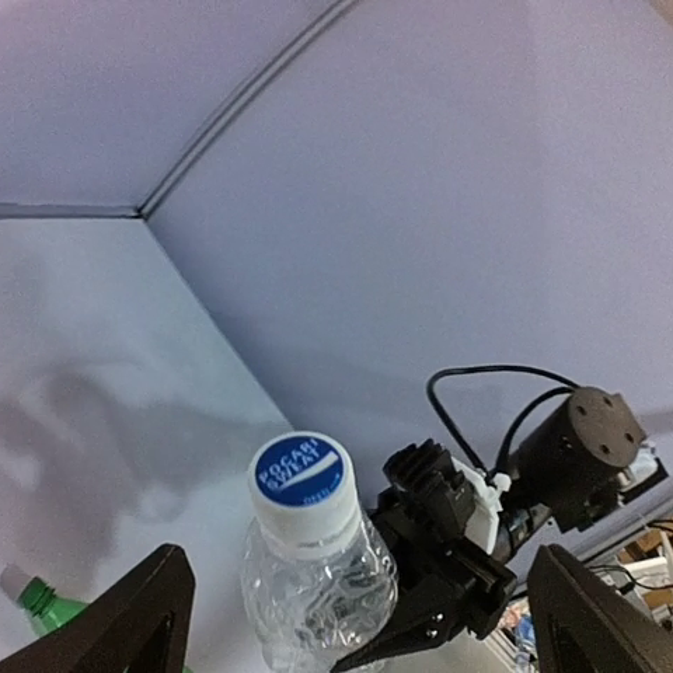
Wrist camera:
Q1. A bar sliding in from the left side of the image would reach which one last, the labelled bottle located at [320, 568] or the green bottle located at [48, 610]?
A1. the labelled bottle

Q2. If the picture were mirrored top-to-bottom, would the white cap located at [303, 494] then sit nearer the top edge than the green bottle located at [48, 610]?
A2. no

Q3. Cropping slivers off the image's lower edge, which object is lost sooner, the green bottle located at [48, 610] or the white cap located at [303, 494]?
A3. the green bottle

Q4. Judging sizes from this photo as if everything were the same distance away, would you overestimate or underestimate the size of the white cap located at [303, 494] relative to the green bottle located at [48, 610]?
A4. overestimate

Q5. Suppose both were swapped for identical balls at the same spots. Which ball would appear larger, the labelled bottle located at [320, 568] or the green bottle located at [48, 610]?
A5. the labelled bottle

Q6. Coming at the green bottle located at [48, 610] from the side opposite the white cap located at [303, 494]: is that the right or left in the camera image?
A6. left

